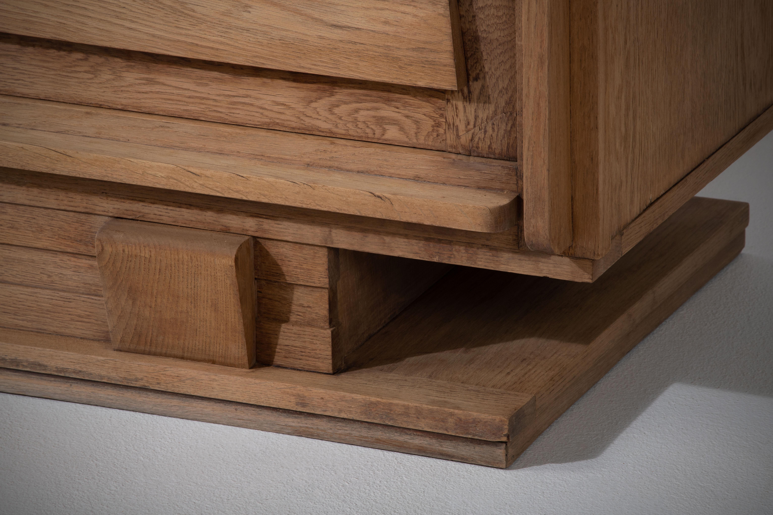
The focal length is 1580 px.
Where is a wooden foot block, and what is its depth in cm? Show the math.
Location: (178, 292)
Edge pixels: (97, 245), (254, 333)
Size in pixels = sqrt((254 - 97)**2 + (333 - 245)**2) = 180 px
True size ~ 13.0 cm
Distance = focal length * true size / size in pixels = 1580 * 13.0 / 180 = 114.1 cm
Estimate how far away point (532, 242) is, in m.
1.060
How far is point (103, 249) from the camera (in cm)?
114.3
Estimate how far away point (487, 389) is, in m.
1.119
